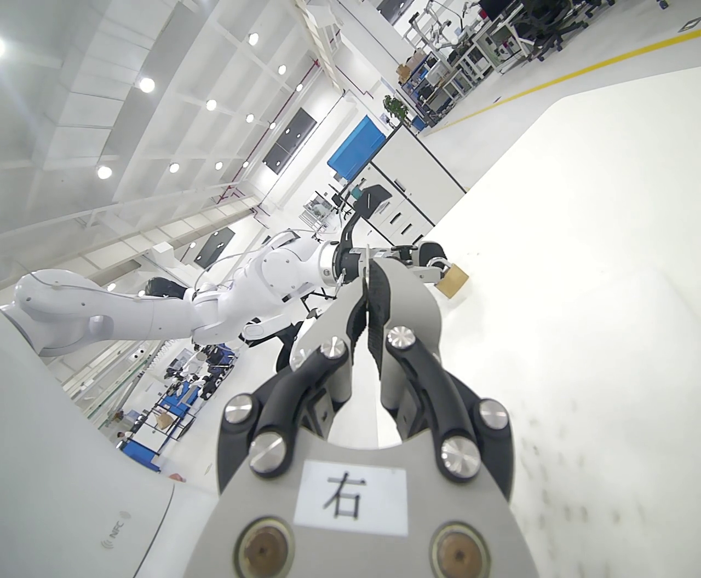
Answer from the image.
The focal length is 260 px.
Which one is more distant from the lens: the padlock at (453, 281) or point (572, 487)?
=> Of the padlock at (453, 281) and point (572, 487), the more distant from the viewpoint is the padlock at (453, 281).
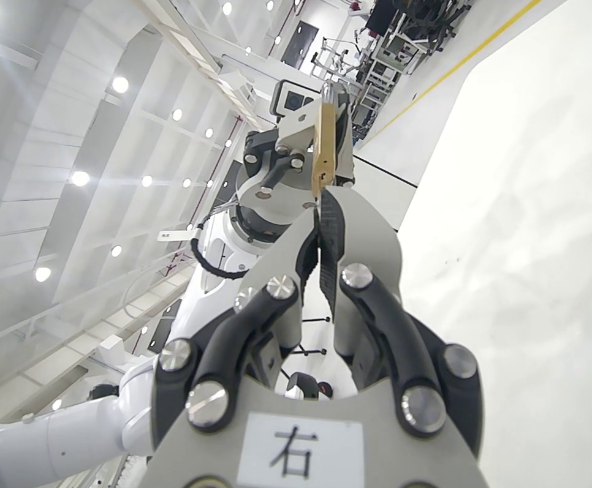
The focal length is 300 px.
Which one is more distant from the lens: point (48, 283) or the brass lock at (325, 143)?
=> Of point (48, 283) and the brass lock at (325, 143), the more distant from the viewpoint is point (48, 283).
